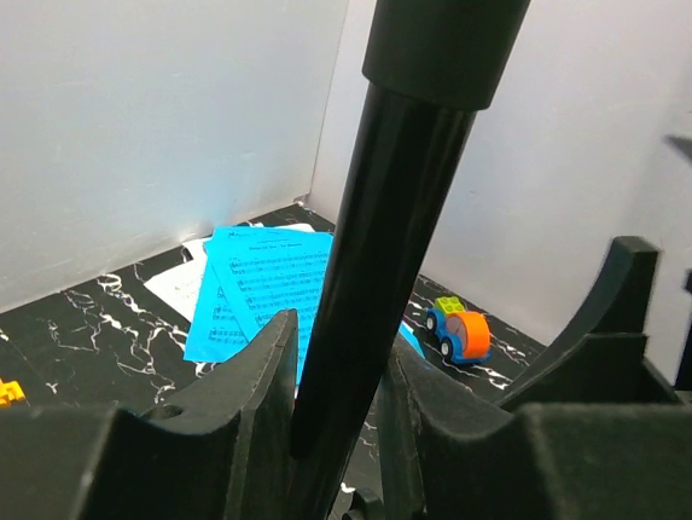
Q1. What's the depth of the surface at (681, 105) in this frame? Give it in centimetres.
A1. 52.6 cm.

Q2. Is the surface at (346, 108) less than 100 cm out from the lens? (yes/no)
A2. Yes.

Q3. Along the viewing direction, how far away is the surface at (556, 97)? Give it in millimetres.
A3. 601 mm.

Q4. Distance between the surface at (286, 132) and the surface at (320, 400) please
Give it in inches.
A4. 28.1 in.

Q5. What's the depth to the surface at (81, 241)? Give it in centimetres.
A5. 56.6 cm.

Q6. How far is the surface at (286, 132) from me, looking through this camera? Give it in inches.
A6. 30.5 in.

